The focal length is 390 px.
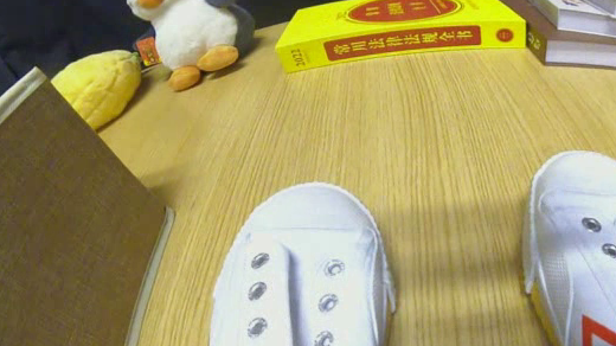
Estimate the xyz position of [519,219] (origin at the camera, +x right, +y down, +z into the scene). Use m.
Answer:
(0.122, 0.025, 0.201)

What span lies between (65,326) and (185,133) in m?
0.283

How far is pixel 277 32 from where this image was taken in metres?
0.581

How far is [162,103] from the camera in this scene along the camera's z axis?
526 mm

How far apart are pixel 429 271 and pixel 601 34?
35.0 cm

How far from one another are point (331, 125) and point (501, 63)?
0.187m

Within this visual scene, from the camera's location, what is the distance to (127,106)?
23.47 inches

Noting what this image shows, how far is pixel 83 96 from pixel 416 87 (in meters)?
0.432

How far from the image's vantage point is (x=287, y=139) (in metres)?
0.339

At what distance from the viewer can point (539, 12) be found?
363 millimetres

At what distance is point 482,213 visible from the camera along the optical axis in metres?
0.213

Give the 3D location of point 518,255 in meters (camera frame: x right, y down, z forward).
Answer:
(0.113, 0.046, 0.184)

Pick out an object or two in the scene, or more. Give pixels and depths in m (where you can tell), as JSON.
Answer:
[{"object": "storage box", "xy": [5, 309]}, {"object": "wooden tabletop", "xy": [455, 143], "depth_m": 0.268}]

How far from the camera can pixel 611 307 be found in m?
0.108

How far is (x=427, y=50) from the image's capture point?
0.393 meters

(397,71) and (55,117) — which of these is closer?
(55,117)

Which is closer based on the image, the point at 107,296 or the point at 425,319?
the point at 425,319

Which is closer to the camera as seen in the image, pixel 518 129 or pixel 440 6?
pixel 518 129
